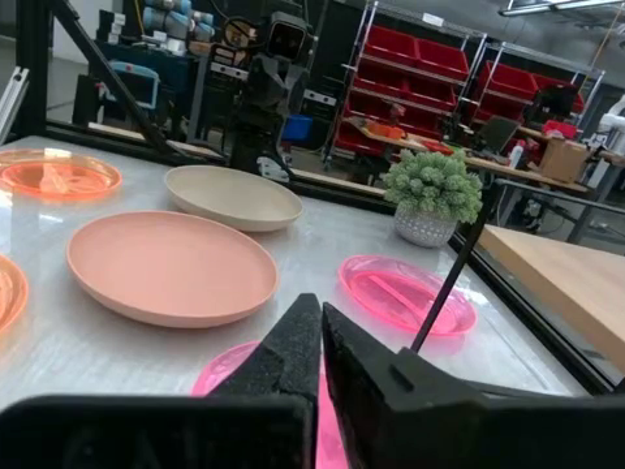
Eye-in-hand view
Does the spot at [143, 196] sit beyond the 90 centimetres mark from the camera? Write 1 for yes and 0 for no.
0
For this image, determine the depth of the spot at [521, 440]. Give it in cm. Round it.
It's about 4 centimetres away.
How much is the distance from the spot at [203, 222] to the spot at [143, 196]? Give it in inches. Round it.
Roughly 5 inches.
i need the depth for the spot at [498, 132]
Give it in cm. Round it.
Its depth is about 355 centimetres.
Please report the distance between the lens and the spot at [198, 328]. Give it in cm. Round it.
Around 34 centimetres.
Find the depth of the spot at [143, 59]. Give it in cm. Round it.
Looks like 245 centimetres.
